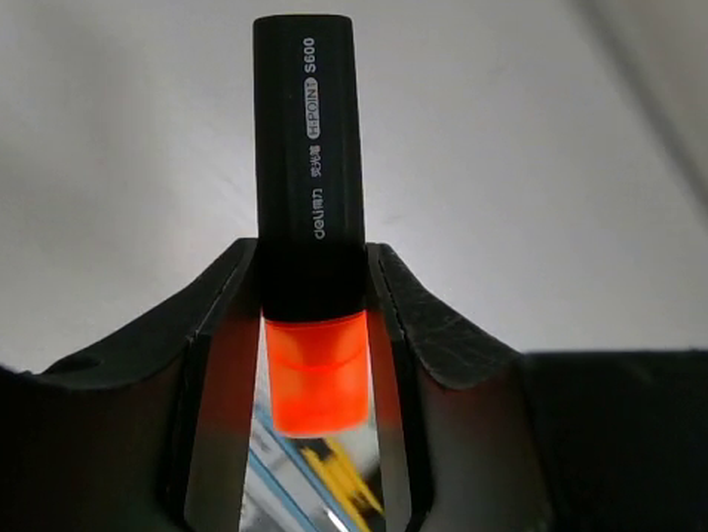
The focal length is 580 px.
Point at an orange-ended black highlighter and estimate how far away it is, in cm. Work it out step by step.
Position in the image: (310, 248)
Endpoints: (305, 14), (315, 433)
Span in pixels = sqrt((315 - 305)^2 + (433 - 14)^2) = 419 px
Actual span ≈ 10.2 cm
Distance = focal length * actual span / span in pixels = 580 * 10.2 / 419 = 14.1 cm
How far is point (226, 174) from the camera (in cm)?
24.8
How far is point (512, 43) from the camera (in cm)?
30.6
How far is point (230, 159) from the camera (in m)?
0.248
